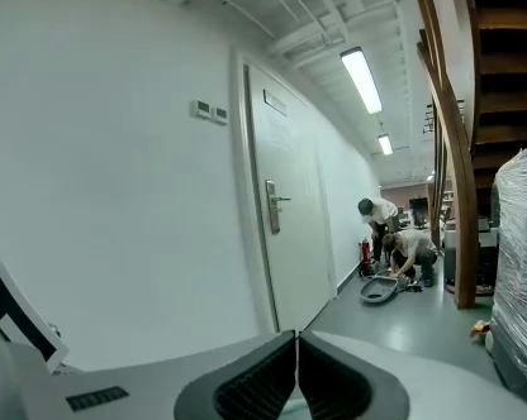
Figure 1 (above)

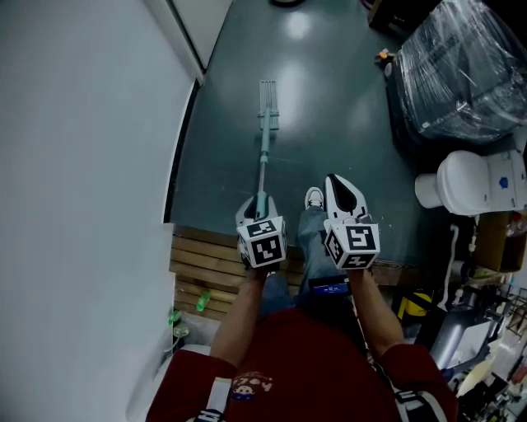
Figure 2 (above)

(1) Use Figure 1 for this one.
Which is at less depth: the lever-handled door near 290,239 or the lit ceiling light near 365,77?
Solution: The lever-handled door
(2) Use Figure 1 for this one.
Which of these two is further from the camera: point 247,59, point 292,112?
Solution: Point 292,112
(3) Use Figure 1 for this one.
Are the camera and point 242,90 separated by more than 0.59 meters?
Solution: Yes
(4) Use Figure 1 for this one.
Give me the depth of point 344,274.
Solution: 2.21 meters
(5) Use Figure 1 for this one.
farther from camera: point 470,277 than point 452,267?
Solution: No
